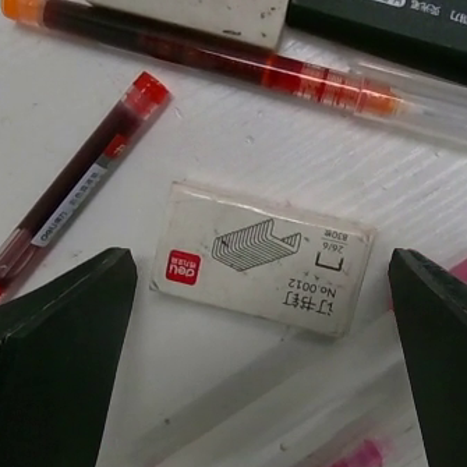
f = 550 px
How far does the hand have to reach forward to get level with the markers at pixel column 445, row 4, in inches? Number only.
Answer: 1.7
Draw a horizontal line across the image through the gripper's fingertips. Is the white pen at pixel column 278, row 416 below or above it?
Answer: Below.
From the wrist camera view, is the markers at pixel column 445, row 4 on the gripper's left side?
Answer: Nope.
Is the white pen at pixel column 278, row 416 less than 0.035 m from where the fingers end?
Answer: Nope.
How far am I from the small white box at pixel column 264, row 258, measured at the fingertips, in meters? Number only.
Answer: 0.006
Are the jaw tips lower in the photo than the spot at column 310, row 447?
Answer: Nope.
